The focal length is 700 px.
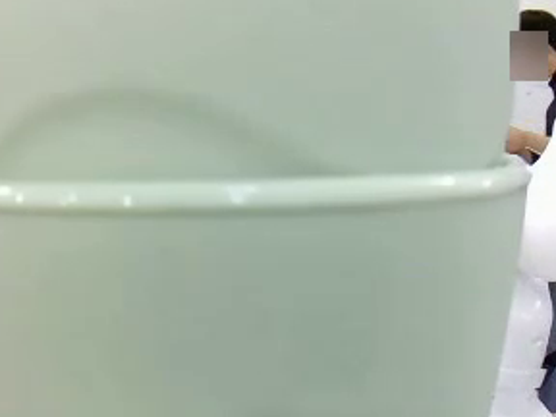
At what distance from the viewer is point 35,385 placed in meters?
0.06

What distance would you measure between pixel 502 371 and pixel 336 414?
2.618ft

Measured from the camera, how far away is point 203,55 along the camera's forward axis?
0.06 metres

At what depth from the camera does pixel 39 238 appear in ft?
0.19

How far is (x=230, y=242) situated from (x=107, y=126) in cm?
1.5

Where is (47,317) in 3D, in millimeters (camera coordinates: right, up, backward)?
(-21, -10, -61)

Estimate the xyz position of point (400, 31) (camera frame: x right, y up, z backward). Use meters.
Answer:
(0.011, 0.016, -0.061)

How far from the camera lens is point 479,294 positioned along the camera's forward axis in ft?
0.23

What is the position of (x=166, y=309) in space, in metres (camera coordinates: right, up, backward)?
(-0.010, -0.009, -0.060)

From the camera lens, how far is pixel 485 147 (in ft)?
0.23

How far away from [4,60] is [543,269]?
73.7 centimetres

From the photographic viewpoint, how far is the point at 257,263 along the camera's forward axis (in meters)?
0.06

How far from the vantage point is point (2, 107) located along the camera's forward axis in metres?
0.06

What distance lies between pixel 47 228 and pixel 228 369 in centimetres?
2.1

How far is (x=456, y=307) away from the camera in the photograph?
69mm

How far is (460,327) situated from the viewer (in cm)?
7.0

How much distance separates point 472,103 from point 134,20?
33 mm
